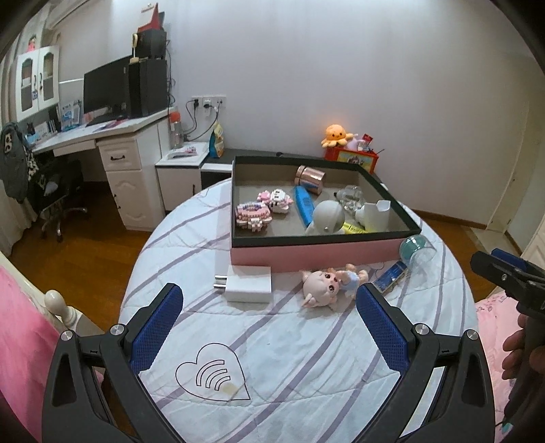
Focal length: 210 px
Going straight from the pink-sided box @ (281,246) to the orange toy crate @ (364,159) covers 126 centimetres.
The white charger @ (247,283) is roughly 4 centimetres across.
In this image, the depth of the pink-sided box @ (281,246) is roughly 23 centimetres.
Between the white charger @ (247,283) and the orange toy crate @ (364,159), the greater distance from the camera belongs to the orange toy crate.
